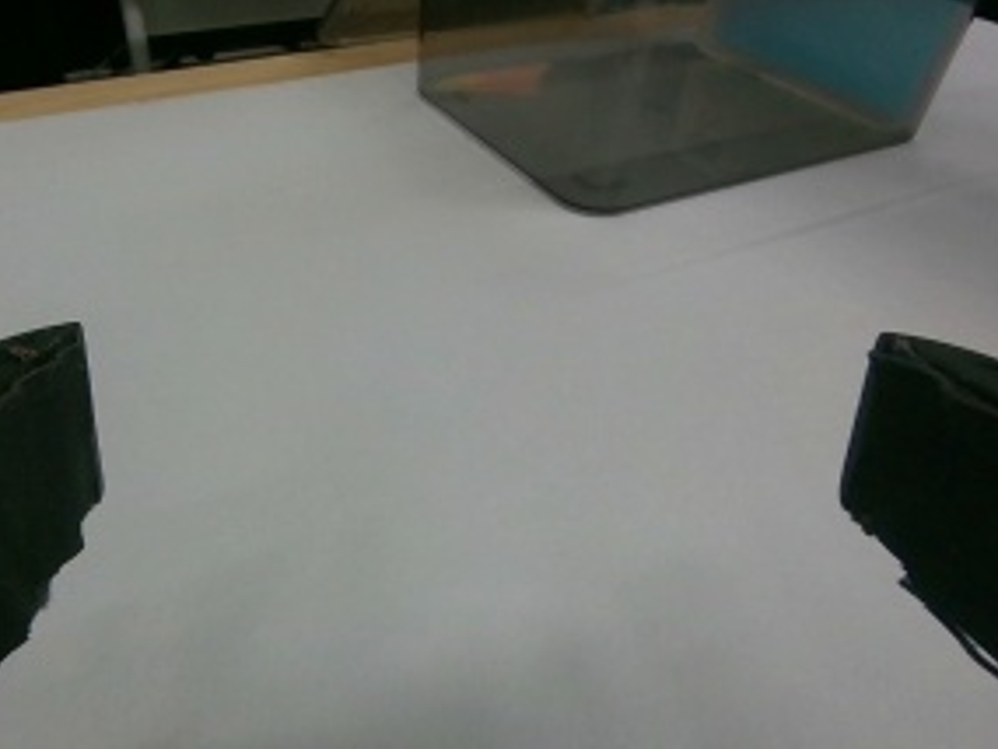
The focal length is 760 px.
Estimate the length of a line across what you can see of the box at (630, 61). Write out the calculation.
True span ≈ 25.6 cm
Opposite edges: (421, 61), (950, 61)
Apparent span = 950 - 421 = 529 px
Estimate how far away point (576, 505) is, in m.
0.203
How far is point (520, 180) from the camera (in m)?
0.346
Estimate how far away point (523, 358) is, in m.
0.250
